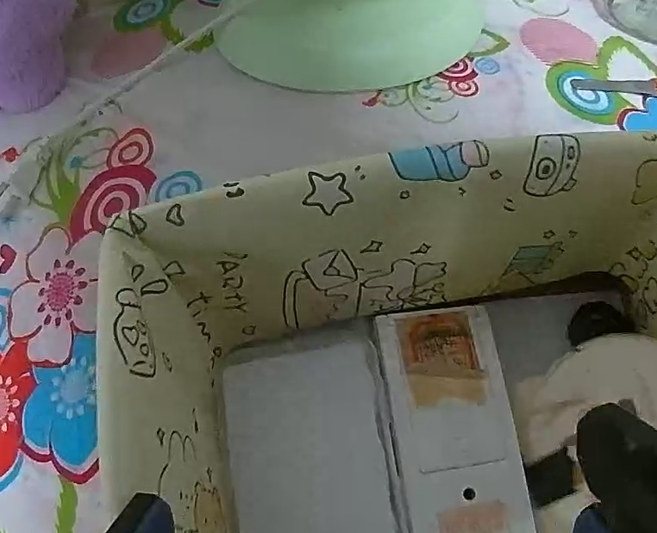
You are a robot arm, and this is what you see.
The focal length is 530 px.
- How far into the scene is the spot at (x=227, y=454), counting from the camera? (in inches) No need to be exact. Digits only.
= 7
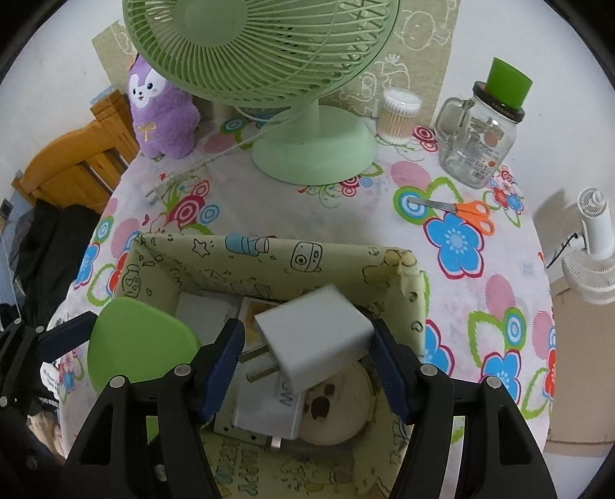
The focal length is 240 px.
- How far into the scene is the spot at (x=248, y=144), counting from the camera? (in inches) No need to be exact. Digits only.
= 12
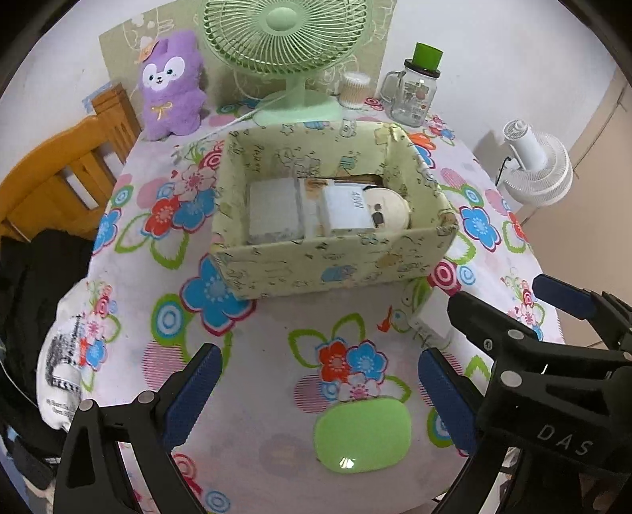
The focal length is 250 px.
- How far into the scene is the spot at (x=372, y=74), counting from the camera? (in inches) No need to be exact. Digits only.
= 17
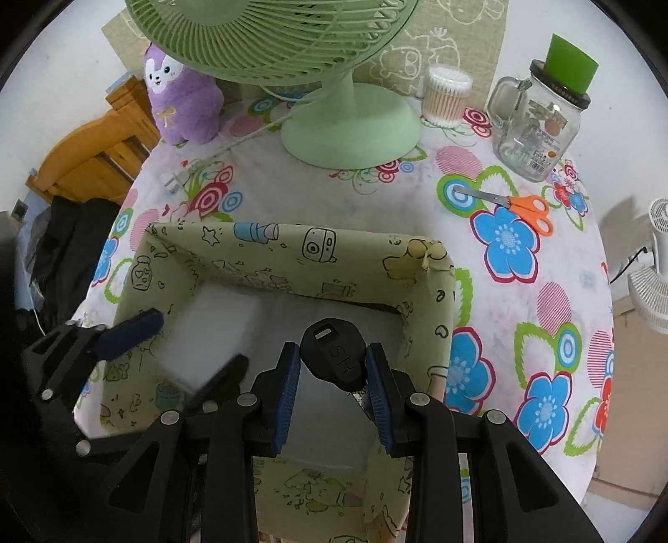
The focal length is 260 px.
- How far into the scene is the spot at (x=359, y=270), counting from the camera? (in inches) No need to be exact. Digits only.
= 5
